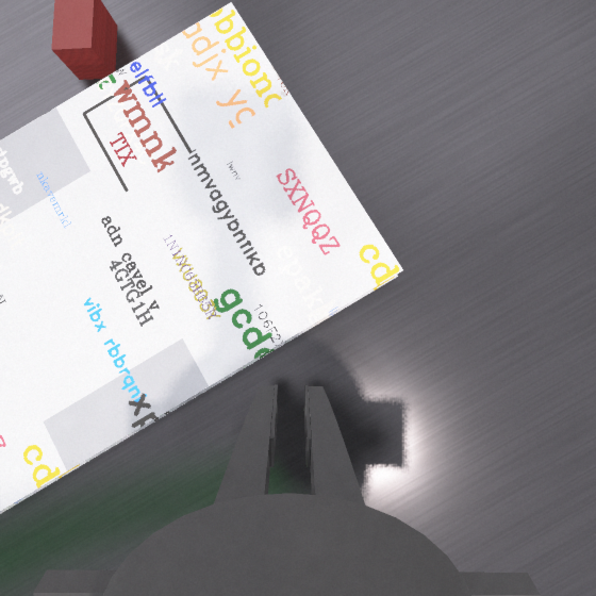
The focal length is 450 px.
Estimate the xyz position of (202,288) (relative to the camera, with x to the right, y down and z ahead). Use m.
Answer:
(-0.041, -0.004, 0.195)

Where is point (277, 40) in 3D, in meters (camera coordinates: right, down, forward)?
(-0.010, -0.128, 0.224)

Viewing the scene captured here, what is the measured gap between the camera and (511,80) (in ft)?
0.699

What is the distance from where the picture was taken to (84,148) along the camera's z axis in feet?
0.680

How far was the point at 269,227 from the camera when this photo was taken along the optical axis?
19.6 centimetres

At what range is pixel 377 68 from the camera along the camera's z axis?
0.717 ft

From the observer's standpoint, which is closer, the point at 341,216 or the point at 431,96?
the point at 341,216

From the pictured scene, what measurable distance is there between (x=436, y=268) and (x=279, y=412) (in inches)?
3.81

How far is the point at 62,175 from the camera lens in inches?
8.13

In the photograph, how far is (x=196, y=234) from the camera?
0.198 metres

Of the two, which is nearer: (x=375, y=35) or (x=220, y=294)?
(x=220, y=294)

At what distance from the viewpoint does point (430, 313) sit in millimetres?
203

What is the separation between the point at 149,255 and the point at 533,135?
0.185m

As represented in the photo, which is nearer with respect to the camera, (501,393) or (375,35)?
(501,393)

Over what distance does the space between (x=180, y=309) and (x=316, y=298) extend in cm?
5.9

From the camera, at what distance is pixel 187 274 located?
0.197 m

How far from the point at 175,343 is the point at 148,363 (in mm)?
14

